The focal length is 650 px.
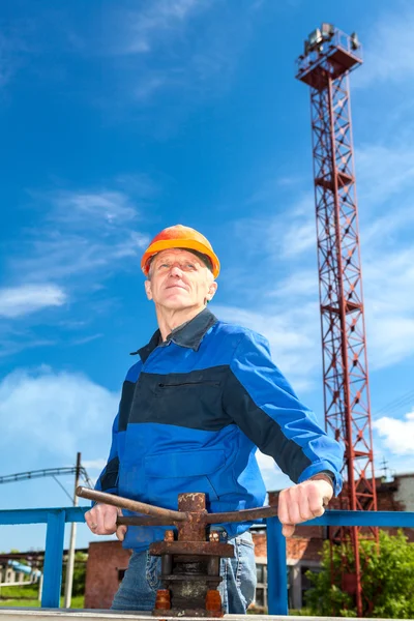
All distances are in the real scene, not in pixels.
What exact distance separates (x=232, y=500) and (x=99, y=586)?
21.1m

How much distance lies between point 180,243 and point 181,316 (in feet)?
0.94

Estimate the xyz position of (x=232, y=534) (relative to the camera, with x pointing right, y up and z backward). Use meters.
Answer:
(0.08, -0.69, -2.00)

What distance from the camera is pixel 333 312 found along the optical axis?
2825 cm

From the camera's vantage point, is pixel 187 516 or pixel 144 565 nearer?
pixel 187 516

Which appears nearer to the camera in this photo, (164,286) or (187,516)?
(187,516)

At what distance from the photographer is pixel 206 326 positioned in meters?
2.36

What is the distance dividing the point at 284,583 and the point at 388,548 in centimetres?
2197

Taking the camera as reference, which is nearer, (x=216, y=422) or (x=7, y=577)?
(x=216, y=422)

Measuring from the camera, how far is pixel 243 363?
7.02ft

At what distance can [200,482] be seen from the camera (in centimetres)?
202

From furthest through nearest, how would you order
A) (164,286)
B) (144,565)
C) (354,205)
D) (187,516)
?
1. (354,205)
2. (164,286)
3. (144,565)
4. (187,516)

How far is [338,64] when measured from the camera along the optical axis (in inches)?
1291

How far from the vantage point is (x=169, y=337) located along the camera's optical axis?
2391mm

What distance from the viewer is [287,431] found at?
192 cm

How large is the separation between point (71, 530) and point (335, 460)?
61.8 ft

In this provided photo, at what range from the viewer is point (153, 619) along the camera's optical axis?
152 centimetres

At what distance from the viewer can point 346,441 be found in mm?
26234

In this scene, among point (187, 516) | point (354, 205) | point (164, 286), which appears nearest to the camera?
point (187, 516)

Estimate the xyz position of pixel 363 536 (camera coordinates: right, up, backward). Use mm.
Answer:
(5896, -8503, -24297)

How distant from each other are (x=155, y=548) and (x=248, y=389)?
1.97ft

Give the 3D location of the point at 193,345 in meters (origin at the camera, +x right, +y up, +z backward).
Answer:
(-0.05, -0.12, -2.28)

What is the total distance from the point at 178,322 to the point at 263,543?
19.3 metres
